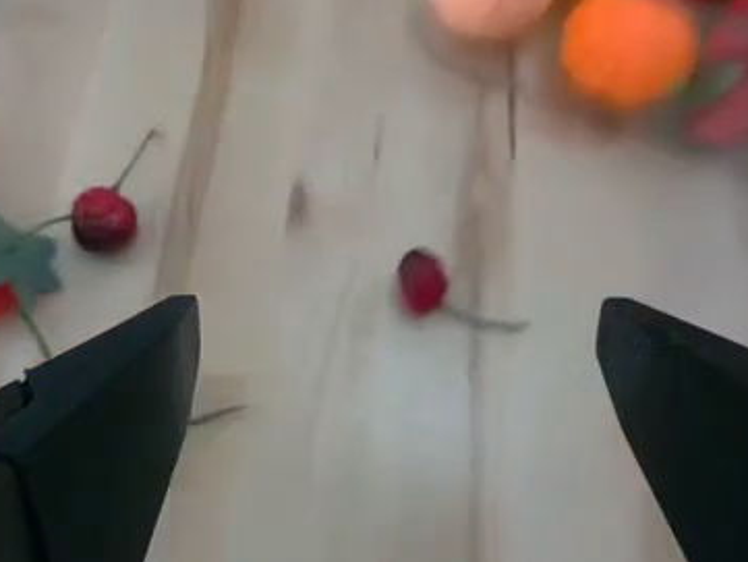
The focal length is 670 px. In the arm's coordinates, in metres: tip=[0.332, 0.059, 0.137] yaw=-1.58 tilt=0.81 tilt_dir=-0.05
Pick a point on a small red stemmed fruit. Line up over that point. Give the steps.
Small red stemmed fruit: pixel (421, 272)
Spot straight below the gripper: (356, 436)
Gap right in the image ≈ 0.023 m
Gap up in the image ≈ 0.053 m
Image right, in the arm's axes = (cos(yaw), sin(yaw)) = (cos(-1.58), sin(-1.58)) = (-0.009, -1.000)
Image up, in the arm's axes = (-sin(yaw), cos(yaw)) = (1.000, -0.009)
Move = gap right × image right + gap up × image up = 0.023 × (-0.009, -1.000) + 0.053 × (1.000, -0.009) = (0.053, -0.023) m
New position = tip + move = (0.332, 0.059) + (0.053, -0.023) = (0.385, 0.036) m
Distance to move = √(0.053² + (-0.023)²) = 0.058 m
Lined up before moving (within 0.02 m)? 0.058 ≥ 0.02, so no
